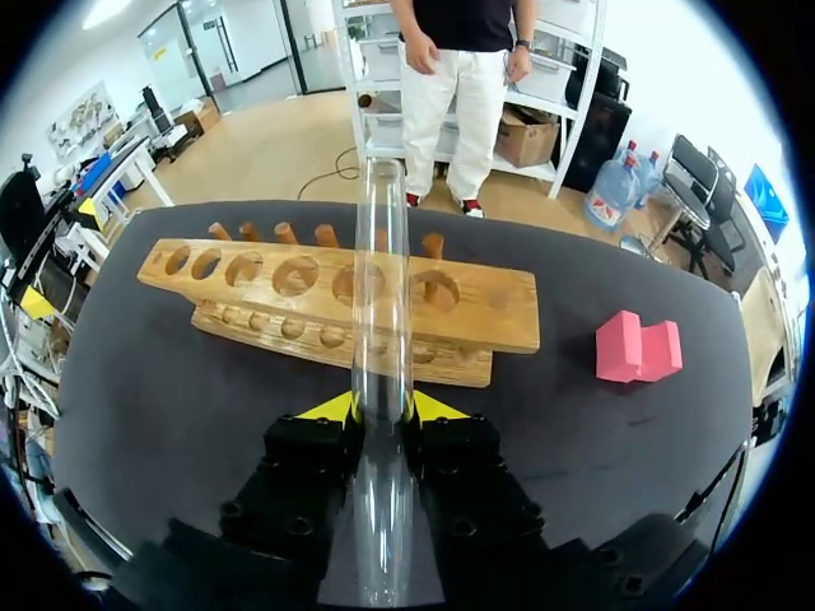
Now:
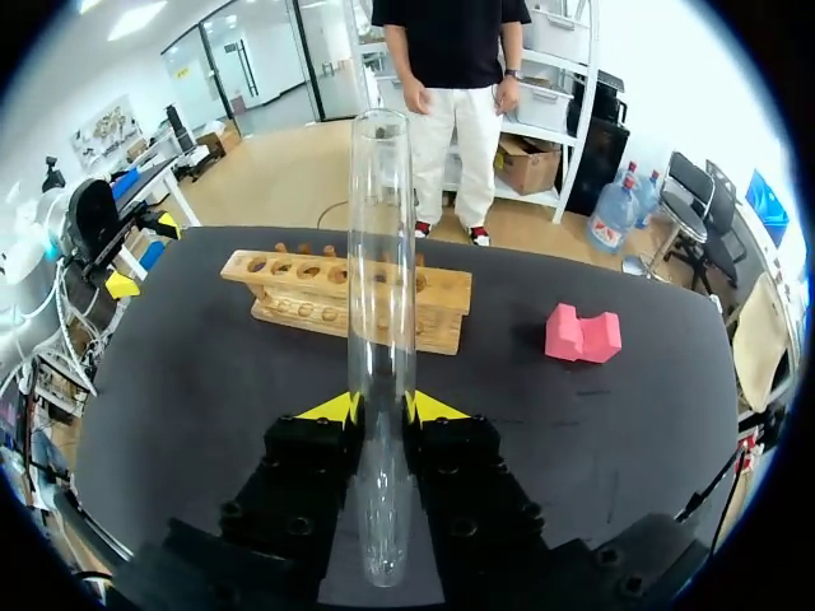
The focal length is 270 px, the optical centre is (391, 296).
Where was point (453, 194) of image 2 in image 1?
[446, 165]
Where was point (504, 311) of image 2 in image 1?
[545, 316]
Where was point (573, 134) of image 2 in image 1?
[574, 107]
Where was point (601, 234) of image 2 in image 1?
[600, 212]
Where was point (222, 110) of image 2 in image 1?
[200, 87]
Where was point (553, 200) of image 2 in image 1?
[549, 174]
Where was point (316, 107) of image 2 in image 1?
[298, 80]
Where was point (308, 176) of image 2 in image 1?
[288, 149]
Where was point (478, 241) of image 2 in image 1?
[471, 214]
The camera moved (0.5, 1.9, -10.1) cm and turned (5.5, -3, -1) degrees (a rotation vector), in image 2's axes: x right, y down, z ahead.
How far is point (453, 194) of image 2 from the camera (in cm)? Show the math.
Match in image 1: (446, 165)
Lens distortion: too large to triangulate
Estimated depth ~ 162.2 cm
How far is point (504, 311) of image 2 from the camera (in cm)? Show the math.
Match in image 1: (545, 316)
Lens distortion: too large to triangulate
Estimated depth ~ 27.8 cm
